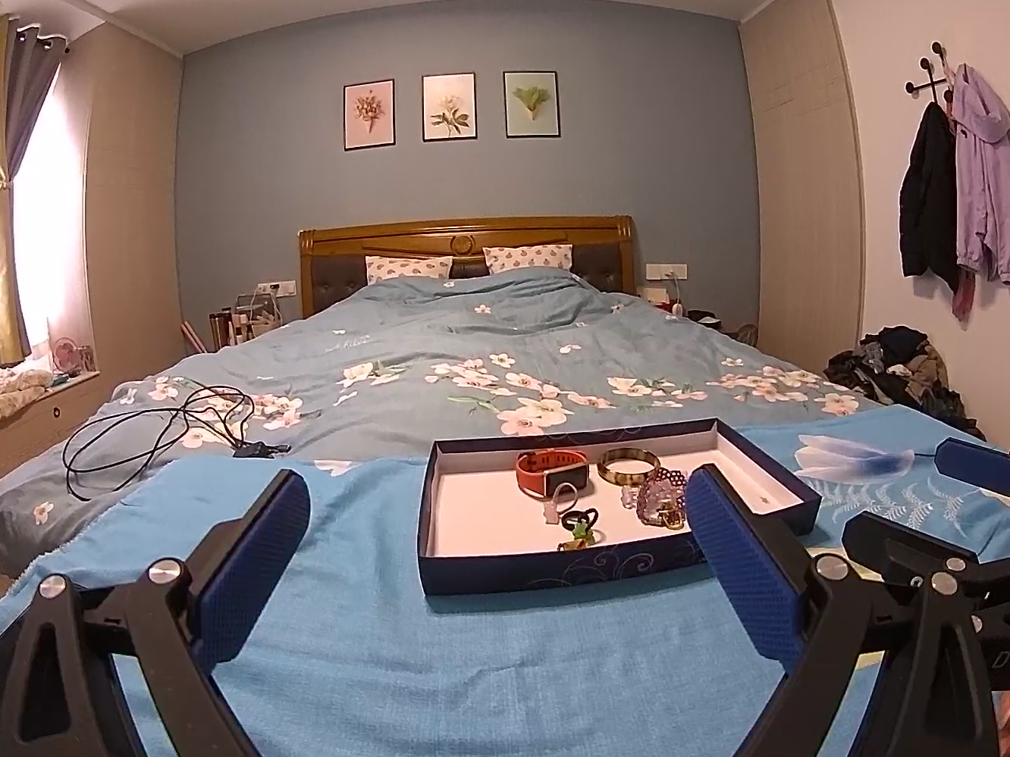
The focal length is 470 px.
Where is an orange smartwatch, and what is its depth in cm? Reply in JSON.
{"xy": [538, 474], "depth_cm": 37.8}
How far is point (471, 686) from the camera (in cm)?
18.9
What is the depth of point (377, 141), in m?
2.333
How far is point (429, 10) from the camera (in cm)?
218.0
